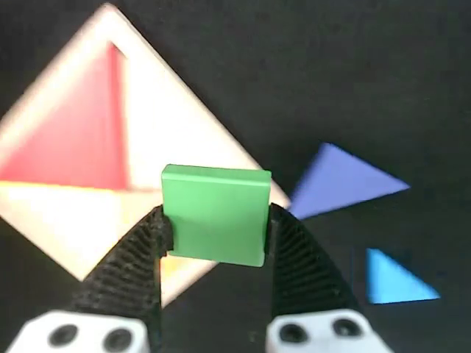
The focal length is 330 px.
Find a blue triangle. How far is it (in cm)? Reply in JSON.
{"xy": [339, 180], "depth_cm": 17.8}
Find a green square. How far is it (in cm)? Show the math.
Position in the image: (215, 206)
Opposite edges: (164, 212), (267, 218)
Apparent size = √((267 - 164)² + (218 - 212)²) = 103 px
Physical size ≈ 3.7 cm
Distance from the camera = focal length · physical size / apparent size = 330 · 3.7 / 103 = 11.9 cm
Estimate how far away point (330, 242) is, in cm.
19.9
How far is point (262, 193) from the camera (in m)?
0.115
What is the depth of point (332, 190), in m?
0.181
